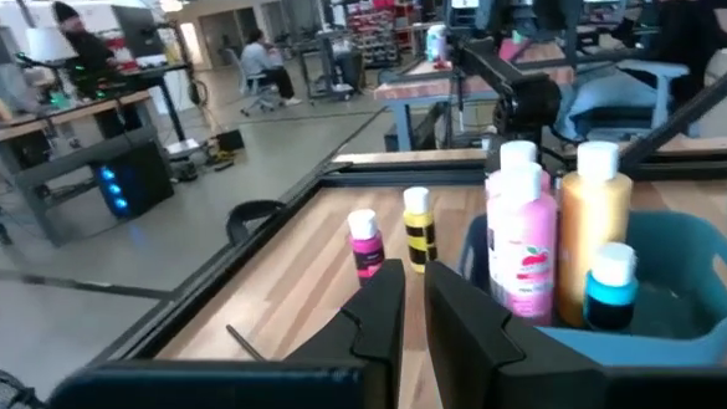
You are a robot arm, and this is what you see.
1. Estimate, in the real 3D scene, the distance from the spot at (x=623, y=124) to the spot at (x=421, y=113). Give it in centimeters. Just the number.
96.4
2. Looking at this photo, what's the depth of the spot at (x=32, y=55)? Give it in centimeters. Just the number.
284.1
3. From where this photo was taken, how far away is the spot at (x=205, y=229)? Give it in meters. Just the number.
2.750
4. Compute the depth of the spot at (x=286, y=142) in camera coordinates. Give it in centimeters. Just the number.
439.7
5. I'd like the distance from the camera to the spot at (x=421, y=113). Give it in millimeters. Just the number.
2158
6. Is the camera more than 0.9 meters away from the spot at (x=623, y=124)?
yes
